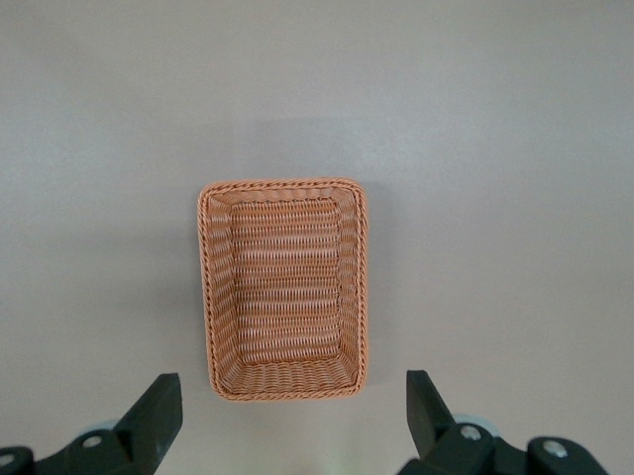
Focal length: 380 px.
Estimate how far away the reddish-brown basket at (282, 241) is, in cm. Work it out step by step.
Actual span ≈ 33.7 cm
Opposite edges: (281, 180), (288, 398)
Span in pixels = √((288 - 281)² + (398 - 180)²) = 218 px
Depth = focal length · actual span / span in pixels = 380 · 33.7 / 218 = 58.7 cm
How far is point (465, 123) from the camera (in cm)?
59.5
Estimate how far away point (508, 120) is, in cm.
59.5
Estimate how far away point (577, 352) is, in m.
0.653
